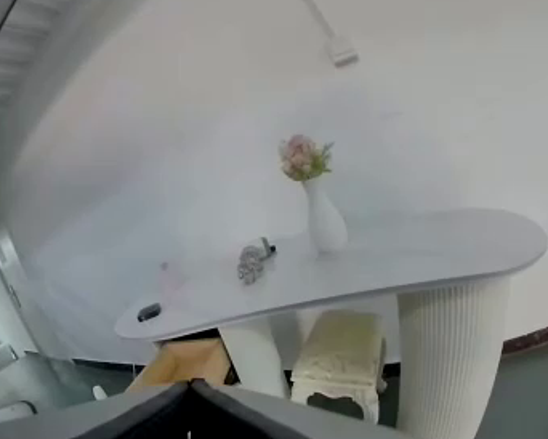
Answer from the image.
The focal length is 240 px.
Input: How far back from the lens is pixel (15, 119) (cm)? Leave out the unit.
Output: 117.5
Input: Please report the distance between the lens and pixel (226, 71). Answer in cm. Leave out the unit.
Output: 91.0
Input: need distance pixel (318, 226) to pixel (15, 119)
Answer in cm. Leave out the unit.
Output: 230.7
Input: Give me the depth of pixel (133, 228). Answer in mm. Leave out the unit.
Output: 1142
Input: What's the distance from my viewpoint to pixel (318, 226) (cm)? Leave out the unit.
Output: 66.5
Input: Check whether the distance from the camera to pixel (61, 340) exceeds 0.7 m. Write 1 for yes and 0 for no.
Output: 1
